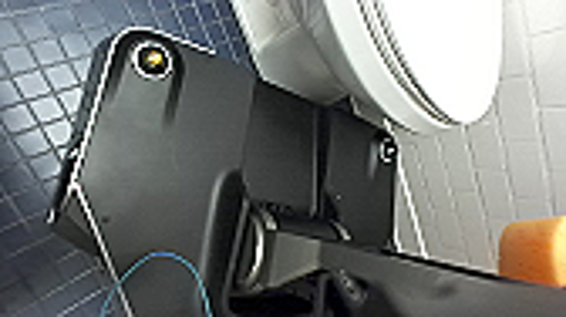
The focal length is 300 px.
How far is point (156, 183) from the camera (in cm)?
42.7
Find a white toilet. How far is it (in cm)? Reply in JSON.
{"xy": [402, 52], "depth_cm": 45.7}
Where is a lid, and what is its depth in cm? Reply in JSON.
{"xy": [436, 35], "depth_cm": 48.5}
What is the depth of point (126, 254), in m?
0.396
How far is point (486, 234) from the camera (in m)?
0.881
